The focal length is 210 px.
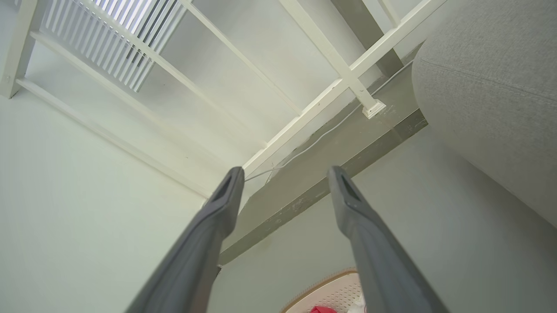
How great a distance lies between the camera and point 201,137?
1044 millimetres

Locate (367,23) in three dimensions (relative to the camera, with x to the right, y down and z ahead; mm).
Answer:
(325, -487, 770)

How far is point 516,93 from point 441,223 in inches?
13.80

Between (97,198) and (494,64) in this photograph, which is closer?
(494,64)

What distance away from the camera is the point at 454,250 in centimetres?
41.3

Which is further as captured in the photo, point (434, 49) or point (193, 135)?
point (193, 135)

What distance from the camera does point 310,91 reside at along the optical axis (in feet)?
3.153

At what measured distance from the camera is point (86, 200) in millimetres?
781

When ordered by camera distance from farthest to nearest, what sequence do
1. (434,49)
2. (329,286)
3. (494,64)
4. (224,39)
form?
(224,39) → (329,286) → (434,49) → (494,64)

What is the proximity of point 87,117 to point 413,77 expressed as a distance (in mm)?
1078

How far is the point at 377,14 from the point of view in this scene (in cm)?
75.9

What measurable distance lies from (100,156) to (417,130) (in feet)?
3.738

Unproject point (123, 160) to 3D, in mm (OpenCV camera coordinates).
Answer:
(-627, 20, 853)

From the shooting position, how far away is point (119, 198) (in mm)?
838

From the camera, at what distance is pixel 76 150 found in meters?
0.783

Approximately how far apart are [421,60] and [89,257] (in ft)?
3.866

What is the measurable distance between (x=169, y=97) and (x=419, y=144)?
3.212 ft

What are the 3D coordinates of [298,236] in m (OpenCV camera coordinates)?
(0.074, 0.293, 0.770)

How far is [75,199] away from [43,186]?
4.30 inches

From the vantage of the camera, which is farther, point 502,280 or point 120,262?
point 120,262

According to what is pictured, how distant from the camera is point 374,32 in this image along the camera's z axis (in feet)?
2.575

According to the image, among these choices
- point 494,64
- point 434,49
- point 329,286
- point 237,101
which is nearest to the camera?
point 494,64

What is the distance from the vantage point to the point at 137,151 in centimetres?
86.1
